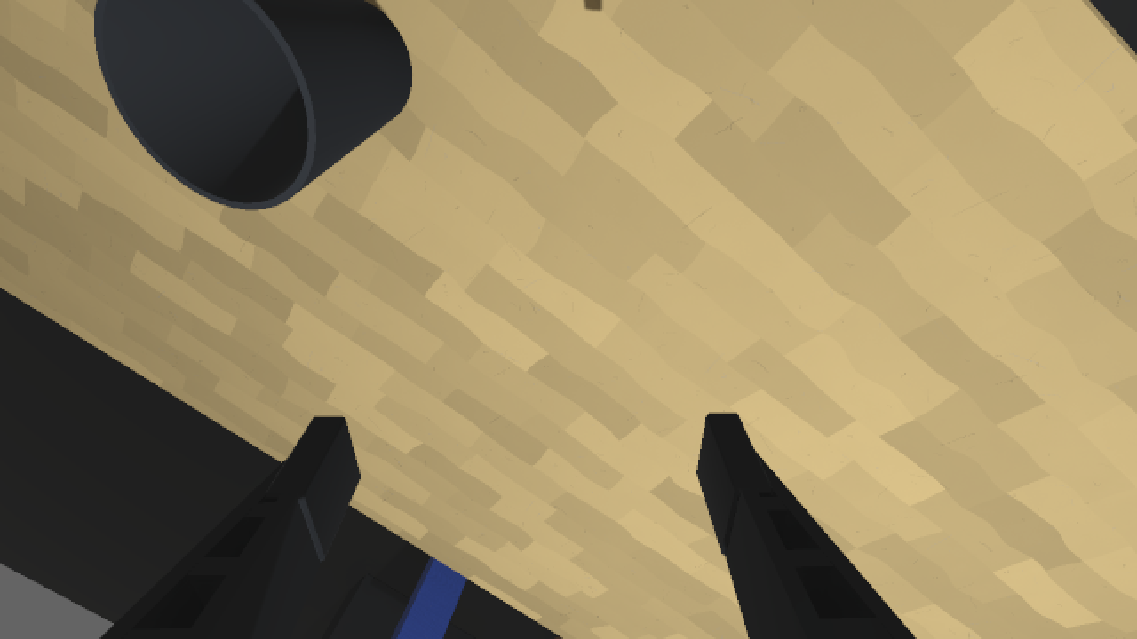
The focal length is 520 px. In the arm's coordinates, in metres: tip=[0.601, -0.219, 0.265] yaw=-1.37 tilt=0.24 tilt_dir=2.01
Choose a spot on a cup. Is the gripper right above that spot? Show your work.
Cup: pixel (246, 89)
Where the gripper would land: (640, 156)
Gap right in the picture ≈ -0.179 m
Gap up in the picture ≈ 0.031 m
Picture right, in the arm's axes = (cos(yaw), sin(yaw)) = (cos(-1.37), sin(-1.37)) = (0.199, -0.980)
Picture up, in the arm's axes = (-sin(yaw), cos(yaw)) = (0.980, 0.199)
Move = gap right × picture right + gap up × picture up = -0.179 × (0.199, -0.980) + 0.031 × (0.980, 0.199) = (-0.005, 0.182) m
New position = tip + move = (0.601, -0.219) + (-0.005, 0.182) = (0.596, -0.037) m
Length of the move = √((-0.005)² + 0.182²) = 0.182 m
Lined up (within 0.02 m)? 0.182 ≥ 0.02, so no
